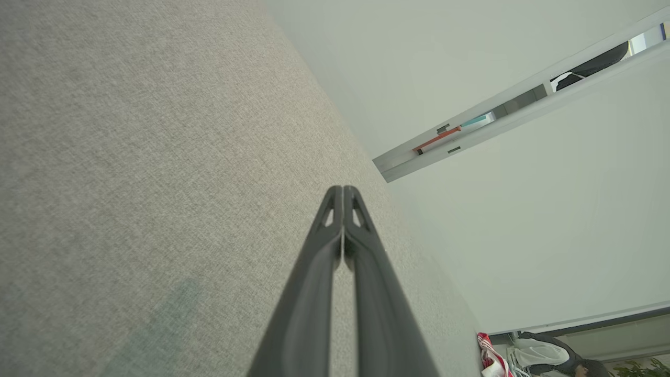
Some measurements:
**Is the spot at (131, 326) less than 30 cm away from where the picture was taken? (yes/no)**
yes

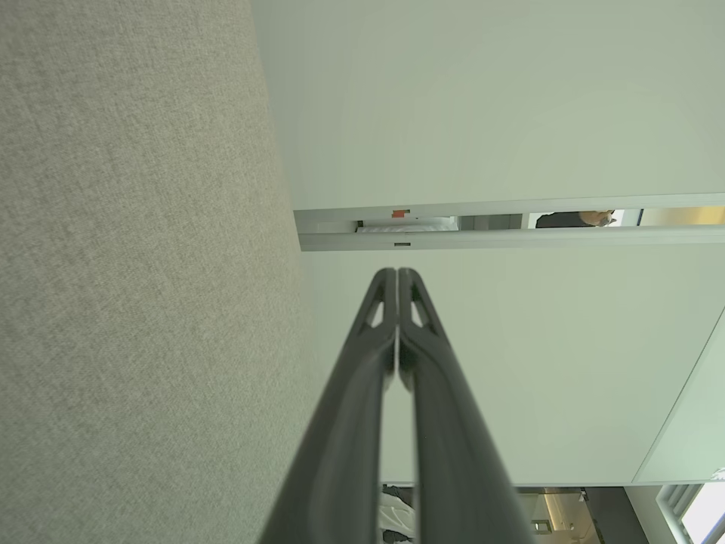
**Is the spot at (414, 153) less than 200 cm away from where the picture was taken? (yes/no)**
yes

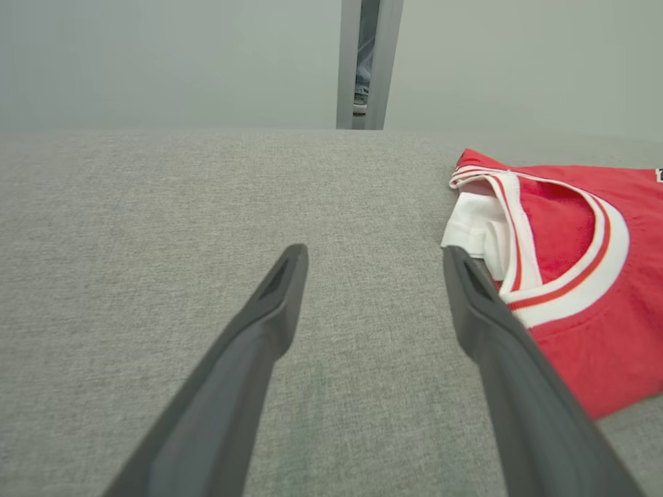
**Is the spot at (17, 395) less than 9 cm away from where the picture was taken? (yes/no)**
no

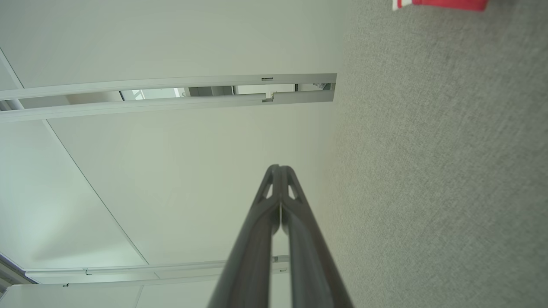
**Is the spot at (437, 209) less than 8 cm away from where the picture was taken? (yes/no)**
no

